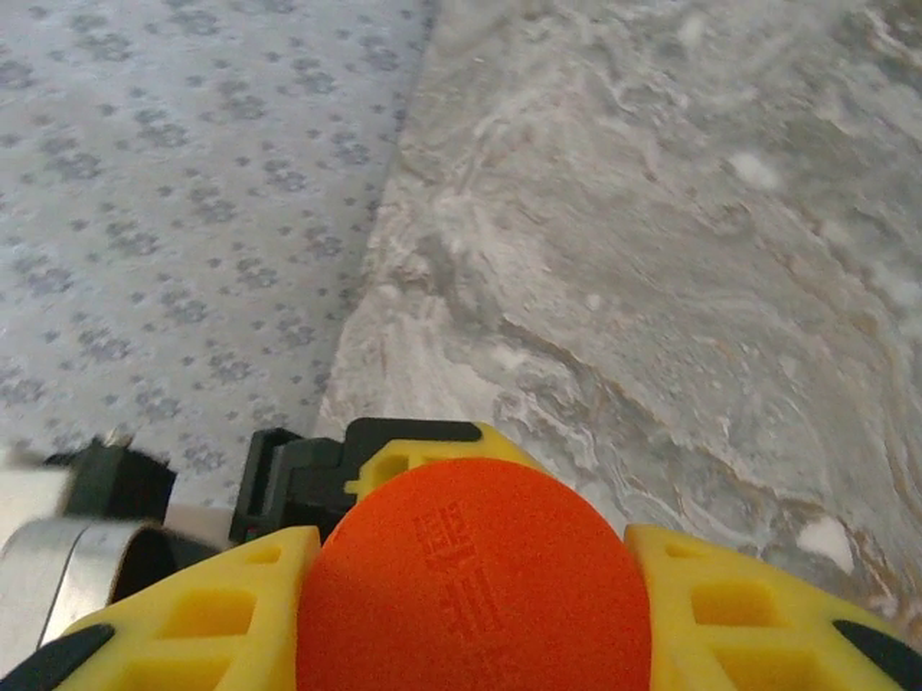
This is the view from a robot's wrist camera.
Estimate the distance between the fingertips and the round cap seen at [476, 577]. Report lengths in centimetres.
1.8 cm

